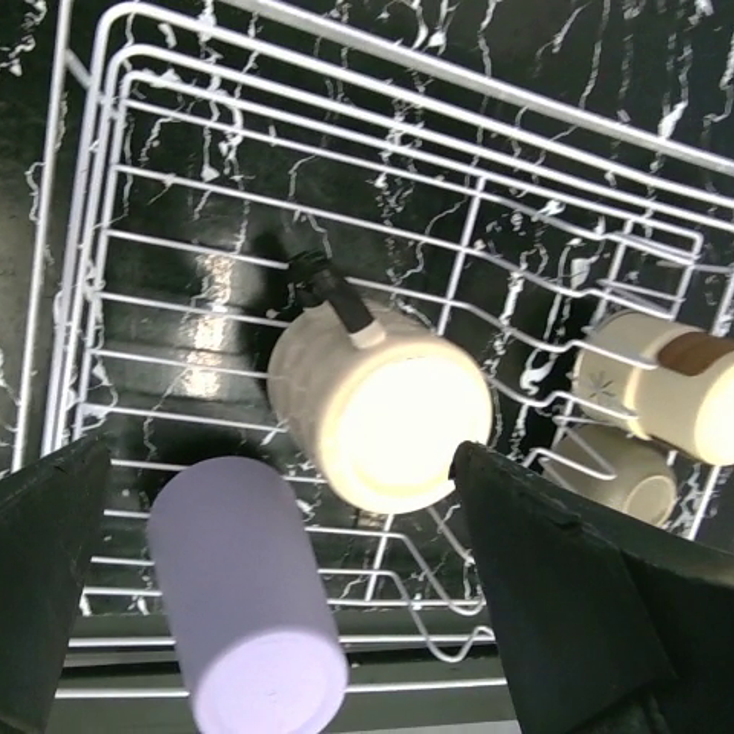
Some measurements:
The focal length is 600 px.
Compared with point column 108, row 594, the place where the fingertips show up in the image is higher.
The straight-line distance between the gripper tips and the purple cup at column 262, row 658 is 0.109 metres.
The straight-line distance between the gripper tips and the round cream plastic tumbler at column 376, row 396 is 0.105 metres.
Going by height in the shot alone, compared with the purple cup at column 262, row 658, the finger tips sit higher.
